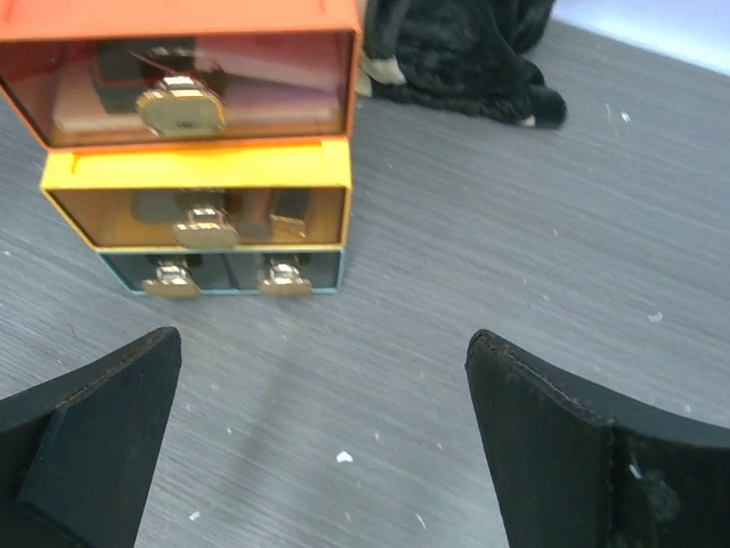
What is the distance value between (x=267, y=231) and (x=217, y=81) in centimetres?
9.7

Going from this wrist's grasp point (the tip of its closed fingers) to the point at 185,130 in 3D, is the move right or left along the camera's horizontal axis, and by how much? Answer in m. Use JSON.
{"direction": "left", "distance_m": 0.075}

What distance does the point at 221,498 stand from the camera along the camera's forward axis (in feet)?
1.054

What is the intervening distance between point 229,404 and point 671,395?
0.328 metres

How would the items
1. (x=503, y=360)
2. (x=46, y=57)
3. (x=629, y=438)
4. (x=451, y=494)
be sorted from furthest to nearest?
(x=451, y=494) > (x=46, y=57) > (x=503, y=360) > (x=629, y=438)

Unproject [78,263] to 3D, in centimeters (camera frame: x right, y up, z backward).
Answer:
(-23.3, 0.9, -38.2)

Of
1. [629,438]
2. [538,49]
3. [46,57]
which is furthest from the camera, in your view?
[538,49]

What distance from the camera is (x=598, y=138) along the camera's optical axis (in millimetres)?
486

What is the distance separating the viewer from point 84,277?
37.8 cm

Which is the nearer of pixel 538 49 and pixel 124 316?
pixel 124 316

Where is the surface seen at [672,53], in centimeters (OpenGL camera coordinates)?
(32.4, 23.4, -54.5)

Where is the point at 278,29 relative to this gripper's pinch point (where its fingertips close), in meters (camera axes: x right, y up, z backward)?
(-0.023, 0.124, -0.059)

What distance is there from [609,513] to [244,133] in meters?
0.234

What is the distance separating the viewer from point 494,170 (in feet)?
1.506

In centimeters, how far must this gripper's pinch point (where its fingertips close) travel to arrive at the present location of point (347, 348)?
22.9

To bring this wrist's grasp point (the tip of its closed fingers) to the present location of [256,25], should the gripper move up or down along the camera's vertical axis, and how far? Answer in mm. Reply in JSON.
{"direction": "up", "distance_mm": 125}

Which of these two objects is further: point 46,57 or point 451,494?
point 451,494

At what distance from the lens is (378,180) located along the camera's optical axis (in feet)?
1.452

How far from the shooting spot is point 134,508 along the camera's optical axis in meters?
0.112

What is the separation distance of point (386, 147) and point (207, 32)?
0.881 ft

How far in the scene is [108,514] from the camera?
9.8cm

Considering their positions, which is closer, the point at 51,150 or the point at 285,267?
the point at 51,150

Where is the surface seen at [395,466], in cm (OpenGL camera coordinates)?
(2.0, -13.3, -34.2)

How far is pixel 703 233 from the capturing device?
450 millimetres

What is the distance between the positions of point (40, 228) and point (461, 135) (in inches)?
15.04

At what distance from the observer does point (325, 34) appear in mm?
215
